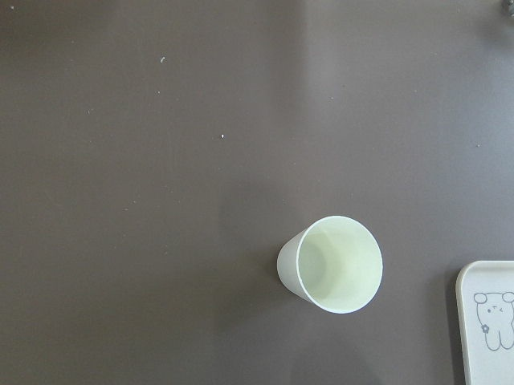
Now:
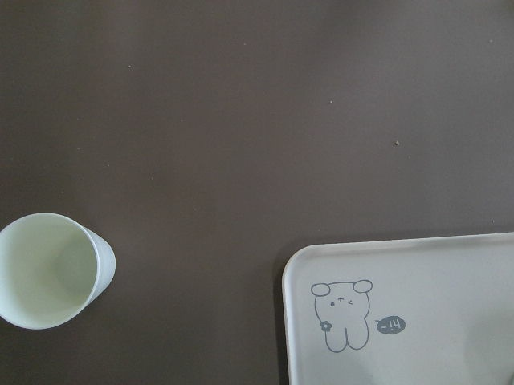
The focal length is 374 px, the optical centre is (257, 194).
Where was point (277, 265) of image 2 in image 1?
[447, 277]
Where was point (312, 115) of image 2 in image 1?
[465, 154]
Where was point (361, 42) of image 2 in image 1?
[494, 99]
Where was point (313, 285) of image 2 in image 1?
[475, 294]
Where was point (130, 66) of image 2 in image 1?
[331, 98]
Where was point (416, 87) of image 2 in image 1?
out of view
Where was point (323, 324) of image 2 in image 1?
[483, 327]
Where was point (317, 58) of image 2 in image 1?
[466, 108]
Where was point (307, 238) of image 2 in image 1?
[468, 255]
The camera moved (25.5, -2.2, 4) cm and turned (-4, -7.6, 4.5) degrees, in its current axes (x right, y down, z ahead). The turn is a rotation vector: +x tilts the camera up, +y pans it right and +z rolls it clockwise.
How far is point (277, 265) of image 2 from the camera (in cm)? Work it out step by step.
Match in image 1: (447, 277)
Lens distortion: small
With the camera's turn undone = (447, 277) rotated by (4, 7.6, -4.5) degrees = (517, 237)
Parallax in x = 517 − 277 = 240 px
Pixels from centre = 517 − 257 = 260 px
Depth = (focal length × move right − pixels from centre × move ahead) / parallax = (374 × 25.5 − 260 × 4) / 240 = (9537 − 1040) / 240 = 8497 / 240 = 35.4 cm
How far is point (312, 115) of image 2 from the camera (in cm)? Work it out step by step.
Match in image 1: (465, 154)
Lens distortion: small
With the camera's turn undone = (465, 154) rotated by (4, 7.6, -4.5) degrees = (533, 102)
Parallax in x = 533 − 312 = 221 px
Pixels from centre = 533 − 257 = 276 px
Depth = (focal length × move right − pixels from centre × move ahead) / parallax = (374 × 25.5 − 276 × 4) / 221 = (9537 − 1104) / 221 = 8433 / 221 = 38.2 cm
